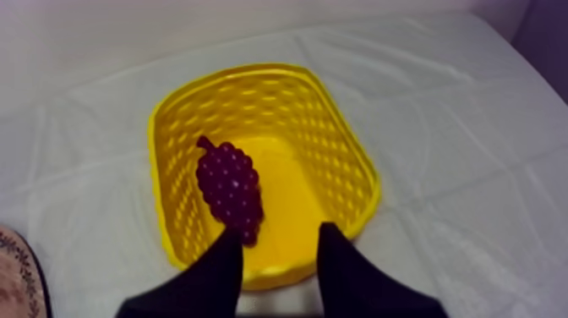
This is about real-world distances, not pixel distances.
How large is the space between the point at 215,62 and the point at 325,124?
0.260 meters

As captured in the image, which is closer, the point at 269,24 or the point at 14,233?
the point at 14,233

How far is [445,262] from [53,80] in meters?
0.658

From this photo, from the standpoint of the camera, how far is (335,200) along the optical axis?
344 millimetres

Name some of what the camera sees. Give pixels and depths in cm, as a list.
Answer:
- yellow basket [253,76]: 35.5 cm

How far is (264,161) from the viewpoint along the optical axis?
15.67 inches

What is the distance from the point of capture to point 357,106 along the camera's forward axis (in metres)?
0.456

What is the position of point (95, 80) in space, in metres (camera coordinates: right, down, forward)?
(-0.347, -0.139, 0.486)

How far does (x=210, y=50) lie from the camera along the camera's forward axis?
52.3cm

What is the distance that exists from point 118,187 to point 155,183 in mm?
165

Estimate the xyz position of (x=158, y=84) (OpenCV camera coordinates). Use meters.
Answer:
(-0.212, -0.118, 0.476)

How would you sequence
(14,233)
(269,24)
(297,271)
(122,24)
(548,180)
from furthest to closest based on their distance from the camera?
(269,24), (122,24), (548,180), (14,233), (297,271)

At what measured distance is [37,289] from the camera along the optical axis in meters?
0.275

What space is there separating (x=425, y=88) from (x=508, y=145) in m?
0.161

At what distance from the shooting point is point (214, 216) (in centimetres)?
33.7

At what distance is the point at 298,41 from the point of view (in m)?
0.540

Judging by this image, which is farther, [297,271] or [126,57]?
[126,57]

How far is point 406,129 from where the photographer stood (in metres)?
0.434
